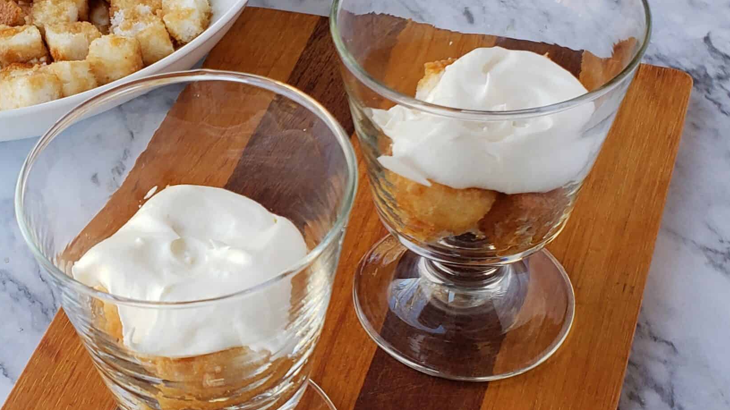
[INFO] the whipped cream dollop near (198, 272) size along longest axis: 2.3 in.
